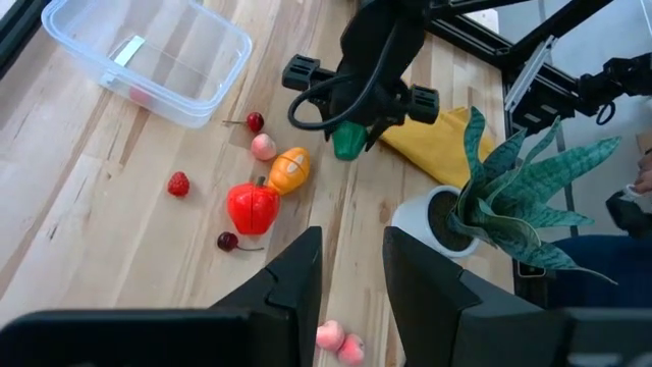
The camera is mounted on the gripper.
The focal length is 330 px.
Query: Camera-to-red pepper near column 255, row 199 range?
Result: 35.9 cm
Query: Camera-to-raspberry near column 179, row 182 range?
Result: 36.3 cm
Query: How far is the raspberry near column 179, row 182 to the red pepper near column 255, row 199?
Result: 8.6 cm
